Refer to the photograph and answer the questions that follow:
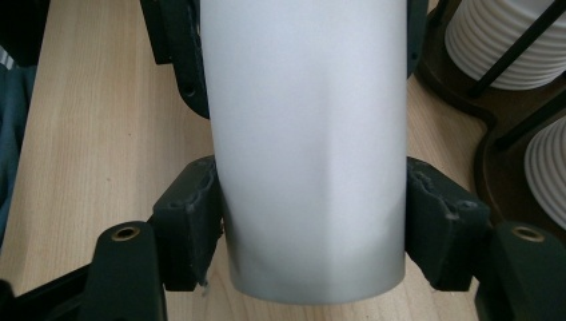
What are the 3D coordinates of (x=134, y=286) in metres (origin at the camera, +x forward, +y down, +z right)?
(0.052, 0.022, -0.026)

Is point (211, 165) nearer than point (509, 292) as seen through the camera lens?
No

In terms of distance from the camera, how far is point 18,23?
32.8 cm

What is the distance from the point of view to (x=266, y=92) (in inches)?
2.67

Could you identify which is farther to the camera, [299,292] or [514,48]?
[514,48]

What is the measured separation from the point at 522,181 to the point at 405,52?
13.8cm

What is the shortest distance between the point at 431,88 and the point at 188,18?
17.1cm

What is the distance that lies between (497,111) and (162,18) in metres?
0.19

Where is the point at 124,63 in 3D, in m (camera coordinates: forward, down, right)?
(0.226, -0.077, -0.123)

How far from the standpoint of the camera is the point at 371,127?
71 millimetres

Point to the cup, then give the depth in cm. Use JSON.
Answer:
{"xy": [310, 146], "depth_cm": 6.9}

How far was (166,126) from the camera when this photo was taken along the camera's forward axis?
0.20 meters

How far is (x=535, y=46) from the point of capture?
153 millimetres

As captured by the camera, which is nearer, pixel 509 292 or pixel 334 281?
pixel 509 292

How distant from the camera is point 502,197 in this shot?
158mm

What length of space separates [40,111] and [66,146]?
4.1 cm

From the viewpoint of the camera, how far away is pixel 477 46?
174 mm

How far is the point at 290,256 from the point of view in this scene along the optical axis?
0.241 feet
